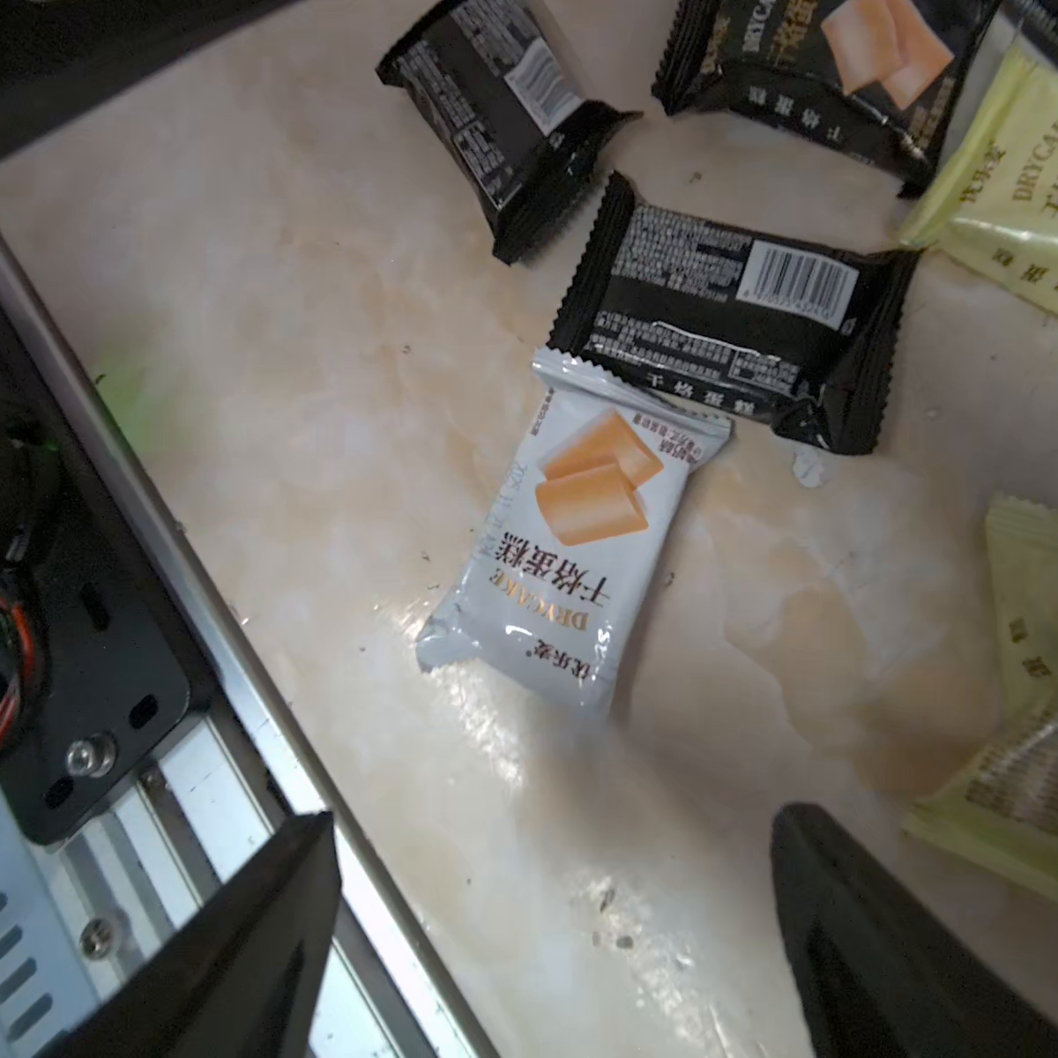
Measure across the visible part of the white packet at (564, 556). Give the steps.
Actual size ≈ 7.9 cm
Opposite edges: (514, 679), (635, 388)
Apparent size = √((635 - 514)² + (679 - 388)²) = 315 px
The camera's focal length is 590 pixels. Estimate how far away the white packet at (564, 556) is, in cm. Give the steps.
Distance from the camera = focal length · actual size / apparent size = 590 · 7.9 / 315 = 14.8 cm
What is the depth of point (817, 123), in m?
0.162
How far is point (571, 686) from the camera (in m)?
0.151
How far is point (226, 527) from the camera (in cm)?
19.0
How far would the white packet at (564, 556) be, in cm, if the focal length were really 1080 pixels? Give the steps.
Distance from the camera = focal length · actual size / apparent size = 1080 · 7.9 / 315 = 27.1 cm
